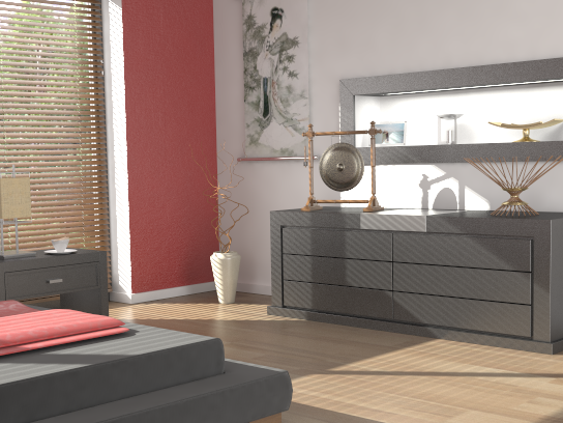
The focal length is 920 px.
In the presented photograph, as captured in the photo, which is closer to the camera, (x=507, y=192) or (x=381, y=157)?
(x=507, y=192)

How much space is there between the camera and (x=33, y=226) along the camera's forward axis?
5.51m

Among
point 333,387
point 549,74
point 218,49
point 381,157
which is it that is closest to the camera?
point 333,387

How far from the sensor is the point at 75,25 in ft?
18.9

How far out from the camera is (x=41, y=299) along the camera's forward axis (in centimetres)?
553

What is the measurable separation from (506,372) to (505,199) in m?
1.33

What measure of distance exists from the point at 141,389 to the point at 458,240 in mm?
2157

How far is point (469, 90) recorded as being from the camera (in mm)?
5353

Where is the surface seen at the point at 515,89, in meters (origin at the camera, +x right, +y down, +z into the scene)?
(1.28, -0.66, 5.16)

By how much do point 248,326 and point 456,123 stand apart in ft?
5.48

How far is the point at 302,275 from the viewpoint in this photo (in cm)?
519

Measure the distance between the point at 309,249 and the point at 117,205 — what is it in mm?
1455

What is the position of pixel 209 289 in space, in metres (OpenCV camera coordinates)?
(-0.50, 0.54, 6.35)

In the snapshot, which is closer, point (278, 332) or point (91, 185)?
point (278, 332)

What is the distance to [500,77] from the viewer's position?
4.92 meters

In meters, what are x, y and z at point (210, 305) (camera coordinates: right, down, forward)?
(-0.45, 0.59, 5.74)

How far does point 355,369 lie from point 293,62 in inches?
98.9

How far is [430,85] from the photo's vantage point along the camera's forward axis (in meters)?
5.21

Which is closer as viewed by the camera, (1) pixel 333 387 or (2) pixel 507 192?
(1) pixel 333 387

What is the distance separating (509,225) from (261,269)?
7.27ft

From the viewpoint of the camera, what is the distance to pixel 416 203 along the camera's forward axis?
5.33 m

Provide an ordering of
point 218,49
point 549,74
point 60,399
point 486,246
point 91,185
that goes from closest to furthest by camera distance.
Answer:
point 60,399 → point 486,246 → point 549,74 → point 91,185 → point 218,49

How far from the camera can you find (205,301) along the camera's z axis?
19.4 ft
